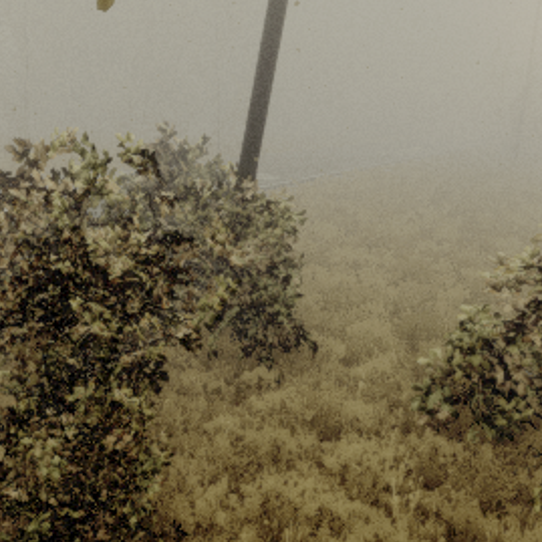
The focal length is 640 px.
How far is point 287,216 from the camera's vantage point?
8762 millimetres

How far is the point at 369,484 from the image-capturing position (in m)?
5.82

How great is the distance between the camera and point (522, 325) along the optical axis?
623cm

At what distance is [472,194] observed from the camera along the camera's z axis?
2444cm

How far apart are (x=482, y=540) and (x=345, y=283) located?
22.2ft

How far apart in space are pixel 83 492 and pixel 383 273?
9.63 metres

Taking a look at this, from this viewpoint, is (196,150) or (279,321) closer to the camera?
(279,321)

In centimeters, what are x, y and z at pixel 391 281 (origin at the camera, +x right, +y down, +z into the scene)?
(242, 22, 1284)

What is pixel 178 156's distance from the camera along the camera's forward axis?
12.2 m

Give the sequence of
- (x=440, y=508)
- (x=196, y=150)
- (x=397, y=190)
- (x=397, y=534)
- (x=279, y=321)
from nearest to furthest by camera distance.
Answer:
1. (x=397, y=534)
2. (x=440, y=508)
3. (x=279, y=321)
4. (x=196, y=150)
5. (x=397, y=190)

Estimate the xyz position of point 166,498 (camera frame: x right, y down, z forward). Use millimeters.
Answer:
(-845, 1849, 5135)

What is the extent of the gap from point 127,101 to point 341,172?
1608cm

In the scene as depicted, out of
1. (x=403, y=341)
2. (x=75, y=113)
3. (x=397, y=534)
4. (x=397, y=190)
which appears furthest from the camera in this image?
(x=75, y=113)

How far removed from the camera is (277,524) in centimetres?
533

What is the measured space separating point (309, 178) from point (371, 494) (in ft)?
79.9

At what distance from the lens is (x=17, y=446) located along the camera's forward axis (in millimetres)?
3709

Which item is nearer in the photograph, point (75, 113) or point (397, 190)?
point (397, 190)

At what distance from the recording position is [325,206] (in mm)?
20190

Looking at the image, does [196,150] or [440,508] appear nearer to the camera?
[440,508]

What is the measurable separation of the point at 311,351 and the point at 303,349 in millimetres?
142

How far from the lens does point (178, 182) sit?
446 inches
